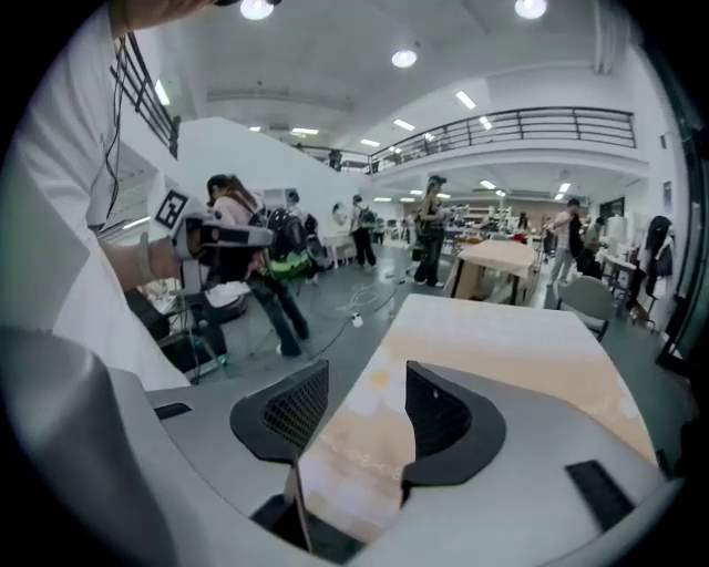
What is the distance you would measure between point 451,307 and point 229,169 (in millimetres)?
3964

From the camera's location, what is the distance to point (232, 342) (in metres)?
1.537

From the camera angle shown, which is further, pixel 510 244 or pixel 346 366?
pixel 510 244

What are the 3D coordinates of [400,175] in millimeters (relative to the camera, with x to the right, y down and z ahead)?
(1235, -3476, 4815)

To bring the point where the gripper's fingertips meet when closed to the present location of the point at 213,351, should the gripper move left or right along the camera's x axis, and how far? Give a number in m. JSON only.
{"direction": "left", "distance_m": 0.927}

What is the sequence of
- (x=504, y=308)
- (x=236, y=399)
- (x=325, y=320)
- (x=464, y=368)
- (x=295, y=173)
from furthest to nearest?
(x=295, y=173) → (x=325, y=320) → (x=236, y=399) → (x=504, y=308) → (x=464, y=368)

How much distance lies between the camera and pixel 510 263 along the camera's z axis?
3.496ft

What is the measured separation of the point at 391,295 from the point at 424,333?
1.997m

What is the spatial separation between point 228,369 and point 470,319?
72.63 inches

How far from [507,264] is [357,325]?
4.966ft

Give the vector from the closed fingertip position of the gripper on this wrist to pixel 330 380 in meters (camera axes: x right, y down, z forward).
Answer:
(-0.229, 0.677, 1.029)

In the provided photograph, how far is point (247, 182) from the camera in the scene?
2.540m

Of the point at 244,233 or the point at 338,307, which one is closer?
the point at 244,233

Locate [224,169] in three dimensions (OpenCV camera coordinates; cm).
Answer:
(-256.8, -210.3, 223.4)

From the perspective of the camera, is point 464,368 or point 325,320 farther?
point 325,320

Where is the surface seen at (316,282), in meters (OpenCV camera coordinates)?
(-0.873, 0.005, 3.112)

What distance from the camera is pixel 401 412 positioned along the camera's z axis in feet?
0.848

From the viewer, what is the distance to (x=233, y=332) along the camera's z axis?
67.14 inches

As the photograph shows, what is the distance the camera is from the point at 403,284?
2.799m

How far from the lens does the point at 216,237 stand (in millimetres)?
192

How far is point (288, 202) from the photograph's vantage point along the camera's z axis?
10.145 ft

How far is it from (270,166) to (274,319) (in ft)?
10.598

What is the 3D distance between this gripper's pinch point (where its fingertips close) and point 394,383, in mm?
278

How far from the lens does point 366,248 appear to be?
143.97 inches

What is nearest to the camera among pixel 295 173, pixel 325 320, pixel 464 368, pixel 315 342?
pixel 464 368

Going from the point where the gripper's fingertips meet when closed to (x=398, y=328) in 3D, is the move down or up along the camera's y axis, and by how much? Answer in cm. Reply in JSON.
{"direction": "down", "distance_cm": 8.5}

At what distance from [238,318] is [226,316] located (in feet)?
0.564
